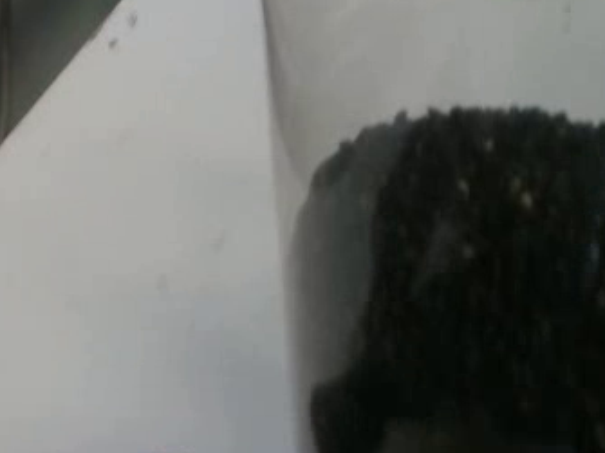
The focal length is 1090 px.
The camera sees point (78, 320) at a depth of 11.9 inches.
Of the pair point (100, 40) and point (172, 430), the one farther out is point (100, 40).
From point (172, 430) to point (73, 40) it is 22.8 inches.
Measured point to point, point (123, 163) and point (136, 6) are 3.8 inches apart.
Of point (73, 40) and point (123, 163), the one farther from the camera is point (73, 40).
